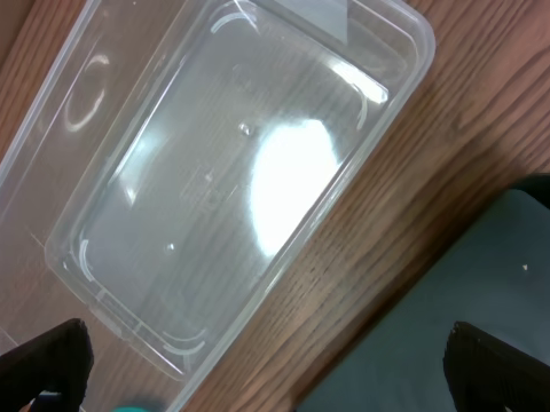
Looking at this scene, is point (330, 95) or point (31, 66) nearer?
point (330, 95)

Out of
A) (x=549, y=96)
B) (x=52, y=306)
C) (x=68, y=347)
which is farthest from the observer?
(x=52, y=306)

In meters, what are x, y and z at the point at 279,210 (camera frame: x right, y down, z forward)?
(0.003, 0.003, 0.301)

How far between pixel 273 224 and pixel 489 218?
15.9 centimetres

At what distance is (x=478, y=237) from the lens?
0.890ft

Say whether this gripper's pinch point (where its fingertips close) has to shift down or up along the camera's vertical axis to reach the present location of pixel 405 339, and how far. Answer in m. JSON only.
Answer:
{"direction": "down", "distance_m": 0.068}

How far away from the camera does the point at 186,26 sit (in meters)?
0.306

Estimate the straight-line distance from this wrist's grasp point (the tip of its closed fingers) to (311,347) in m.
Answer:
0.227

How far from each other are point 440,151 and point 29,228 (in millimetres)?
352

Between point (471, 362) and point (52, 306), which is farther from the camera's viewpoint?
point (52, 306)

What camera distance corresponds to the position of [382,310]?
0.291 m

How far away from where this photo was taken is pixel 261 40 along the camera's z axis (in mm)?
294

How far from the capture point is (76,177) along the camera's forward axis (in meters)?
0.326

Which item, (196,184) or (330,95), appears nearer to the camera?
(330,95)

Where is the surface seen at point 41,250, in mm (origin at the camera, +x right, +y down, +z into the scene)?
(-225, 43, 351)

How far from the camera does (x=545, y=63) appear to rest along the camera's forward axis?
0.256 metres

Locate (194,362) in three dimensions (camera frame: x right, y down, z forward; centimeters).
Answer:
(-7.1, 13.8, 32.6)

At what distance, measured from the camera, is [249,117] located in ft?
0.987

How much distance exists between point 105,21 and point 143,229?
16.8 centimetres

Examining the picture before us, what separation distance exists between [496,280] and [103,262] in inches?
12.83

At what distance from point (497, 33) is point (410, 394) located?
0.273 meters

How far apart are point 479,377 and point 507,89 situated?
9.73 inches

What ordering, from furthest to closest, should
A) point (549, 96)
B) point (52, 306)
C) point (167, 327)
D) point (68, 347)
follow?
point (52, 306), point (167, 327), point (549, 96), point (68, 347)

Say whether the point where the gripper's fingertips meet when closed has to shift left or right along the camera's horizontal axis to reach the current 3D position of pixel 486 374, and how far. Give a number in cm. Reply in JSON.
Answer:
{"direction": "right", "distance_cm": 4.7}

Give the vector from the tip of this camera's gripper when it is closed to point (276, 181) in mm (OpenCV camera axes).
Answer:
(4, -54, 205)

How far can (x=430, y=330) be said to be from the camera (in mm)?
282

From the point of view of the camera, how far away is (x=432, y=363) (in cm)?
28.4
